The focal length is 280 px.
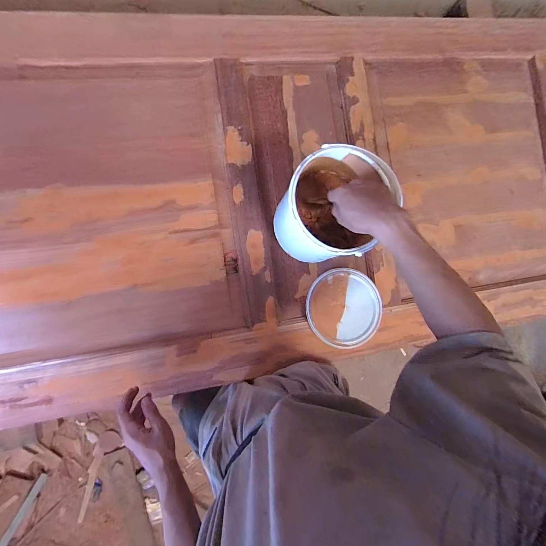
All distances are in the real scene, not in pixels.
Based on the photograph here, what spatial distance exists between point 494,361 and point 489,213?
0.582 metres

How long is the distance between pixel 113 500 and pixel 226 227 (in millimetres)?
1599

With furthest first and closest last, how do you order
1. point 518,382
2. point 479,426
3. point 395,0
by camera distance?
1. point 395,0
2. point 518,382
3. point 479,426

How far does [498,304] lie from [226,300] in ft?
2.266

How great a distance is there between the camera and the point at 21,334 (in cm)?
54.5

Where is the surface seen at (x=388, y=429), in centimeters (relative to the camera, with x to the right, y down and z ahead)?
(13.2, 17.8, 31.6)

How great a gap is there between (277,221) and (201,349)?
1.061 feet

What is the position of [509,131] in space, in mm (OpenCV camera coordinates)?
(622, -373, 719)

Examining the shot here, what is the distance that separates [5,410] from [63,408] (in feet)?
0.345

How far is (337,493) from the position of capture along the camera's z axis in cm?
26.8

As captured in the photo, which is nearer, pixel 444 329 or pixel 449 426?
pixel 449 426

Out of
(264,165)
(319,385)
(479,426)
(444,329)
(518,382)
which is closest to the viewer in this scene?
(479,426)

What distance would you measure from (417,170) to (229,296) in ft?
1.864

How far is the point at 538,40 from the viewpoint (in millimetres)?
767

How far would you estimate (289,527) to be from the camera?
9.71 inches

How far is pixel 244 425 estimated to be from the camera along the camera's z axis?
1.560 feet

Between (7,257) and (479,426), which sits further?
(7,257)

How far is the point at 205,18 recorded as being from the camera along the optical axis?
0.646 metres

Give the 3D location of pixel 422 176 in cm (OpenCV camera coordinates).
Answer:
(38.5, -24.9, 70.5)

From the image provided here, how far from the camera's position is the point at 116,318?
56.7 cm

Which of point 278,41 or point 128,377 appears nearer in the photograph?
point 128,377

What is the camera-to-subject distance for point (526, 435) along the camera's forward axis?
9.31 inches

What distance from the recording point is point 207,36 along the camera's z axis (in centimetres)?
63.8
